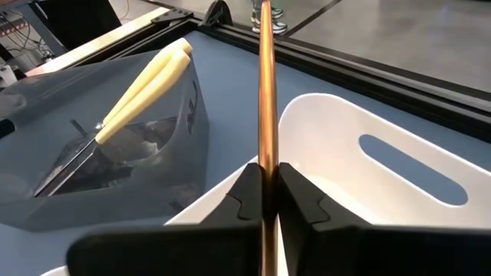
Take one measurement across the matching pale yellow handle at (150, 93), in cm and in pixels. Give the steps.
Actual size: about 10.9 cm
Endpoints: (102, 144), (187, 55)
Size in the image = sqrt((187 - 102)^2 + (144 - 55)^2) = 123 px
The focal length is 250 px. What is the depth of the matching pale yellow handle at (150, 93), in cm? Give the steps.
Depth = focal length * actual size / size in the image = 250 * 10.9 / 123 = 22.2 cm
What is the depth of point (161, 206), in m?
0.201
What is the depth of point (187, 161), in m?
0.190
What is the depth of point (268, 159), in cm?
10.1
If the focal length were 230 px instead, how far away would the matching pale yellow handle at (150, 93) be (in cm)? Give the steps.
Depth = focal length * actual size / size in the image = 230 * 10.9 / 123 = 20.4 cm
